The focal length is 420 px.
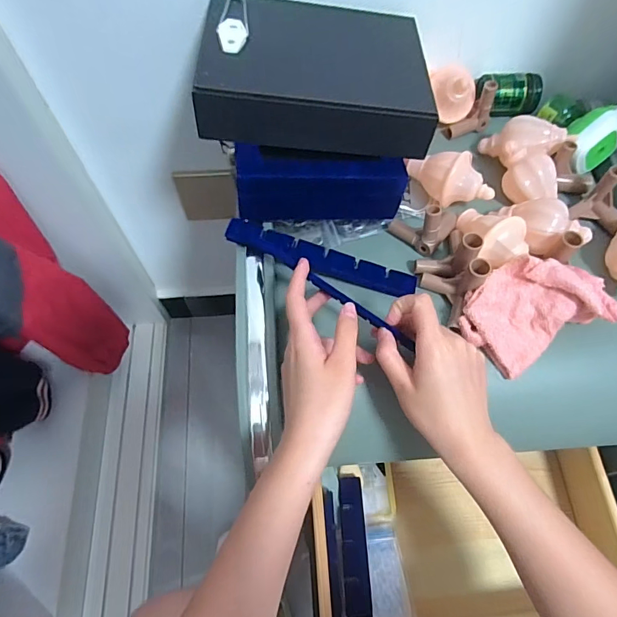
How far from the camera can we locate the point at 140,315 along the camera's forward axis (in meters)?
0.872

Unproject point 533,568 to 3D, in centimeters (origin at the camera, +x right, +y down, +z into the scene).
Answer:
(15.7, 18.2, 26.2)

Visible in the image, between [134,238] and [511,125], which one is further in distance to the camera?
[134,238]

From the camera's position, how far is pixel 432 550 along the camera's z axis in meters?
0.457

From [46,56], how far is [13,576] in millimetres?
689

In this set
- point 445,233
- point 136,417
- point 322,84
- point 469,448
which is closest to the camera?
point 469,448

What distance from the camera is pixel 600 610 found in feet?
0.785

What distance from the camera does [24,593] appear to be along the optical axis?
0.579m

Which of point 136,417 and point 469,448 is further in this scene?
point 136,417

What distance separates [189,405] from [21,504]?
30.5cm

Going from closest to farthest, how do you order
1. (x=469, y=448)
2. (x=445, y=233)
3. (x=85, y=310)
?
1. (x=469, y=448)
2. (x=445, y=233)
3. (x=85, y=310)

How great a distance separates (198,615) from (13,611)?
533mm

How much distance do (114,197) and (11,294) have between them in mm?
198

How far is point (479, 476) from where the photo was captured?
0.281 metres

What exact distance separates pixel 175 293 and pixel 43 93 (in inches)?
15.97

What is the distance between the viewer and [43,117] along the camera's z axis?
20.80 inches

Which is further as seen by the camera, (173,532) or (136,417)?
(136,417)

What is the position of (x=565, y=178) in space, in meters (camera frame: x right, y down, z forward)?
(0.286, -0.140, 0.468)

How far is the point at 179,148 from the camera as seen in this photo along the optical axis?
26.42 inches

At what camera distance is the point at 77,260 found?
2.387 ft

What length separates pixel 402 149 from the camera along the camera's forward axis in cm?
39.4

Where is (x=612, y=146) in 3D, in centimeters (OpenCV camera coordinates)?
(32.8, -17.0, 45.5)

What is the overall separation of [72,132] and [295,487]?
20.94 inches
